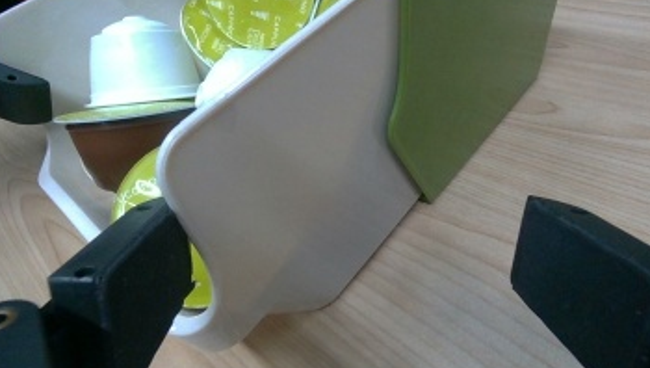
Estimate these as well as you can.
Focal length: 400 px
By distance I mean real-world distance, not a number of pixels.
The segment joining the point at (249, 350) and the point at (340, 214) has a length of 2.8 in.
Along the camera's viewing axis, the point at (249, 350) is 6.4 in out.
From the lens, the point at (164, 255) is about 3.1 in away.
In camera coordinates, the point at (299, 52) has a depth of 3.5 in.
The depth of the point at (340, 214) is 5.5 in.
